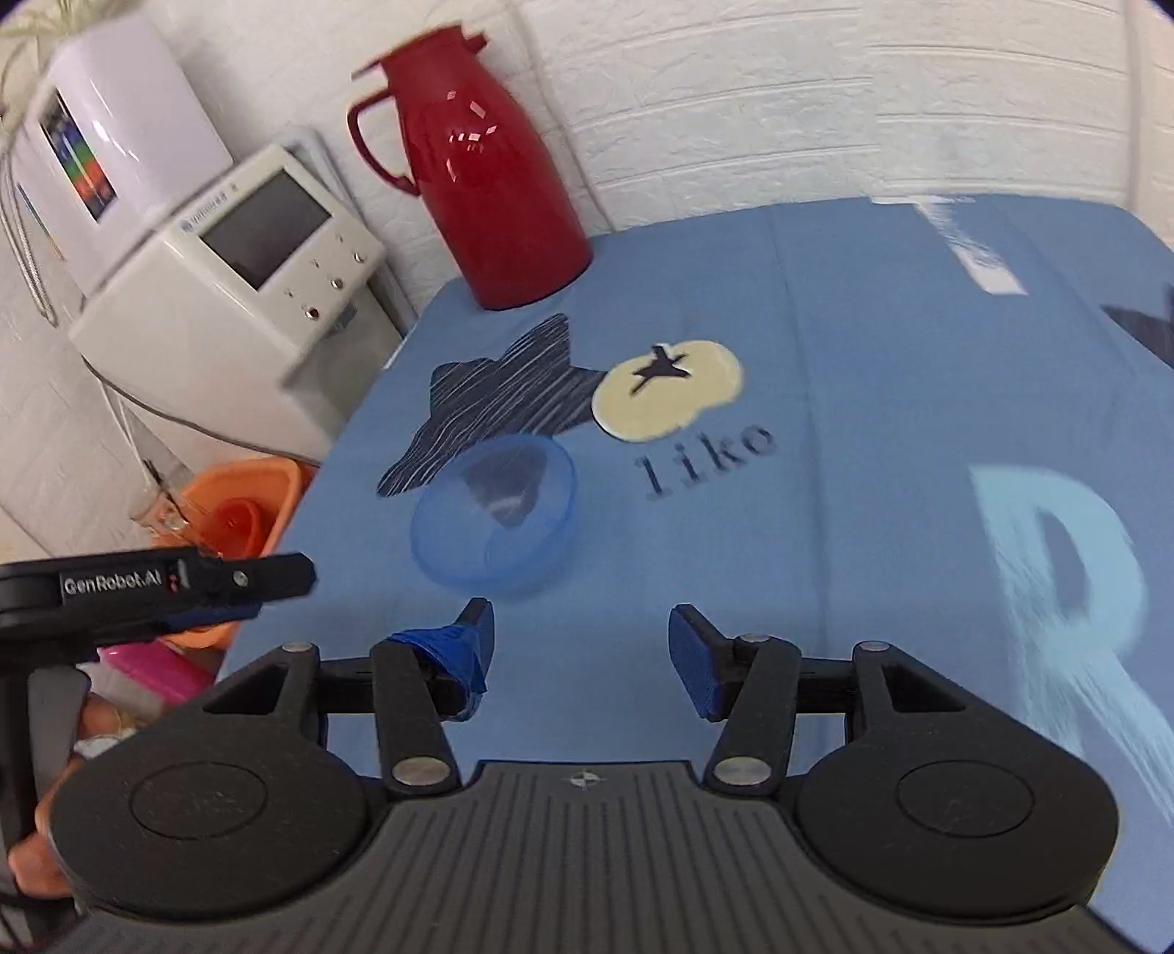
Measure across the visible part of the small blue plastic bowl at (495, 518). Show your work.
True size ≈ 9.4 cm
Edges: (493, 438), (493, 592)
Size in pixels = 592 - 438 = 154 px
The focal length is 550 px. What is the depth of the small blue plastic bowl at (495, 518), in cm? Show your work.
Depth = focal length · true size / size in pixels = 550 · 9.4 / 154 = 33.6 cm
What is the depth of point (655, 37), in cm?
40.1
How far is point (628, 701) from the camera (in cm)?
24.2
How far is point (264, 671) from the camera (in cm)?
7.6
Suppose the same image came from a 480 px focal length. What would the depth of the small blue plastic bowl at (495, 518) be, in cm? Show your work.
Depth = focal length · true size / size in pixels = 480 · 9.4 / 154 = 29.3 cm
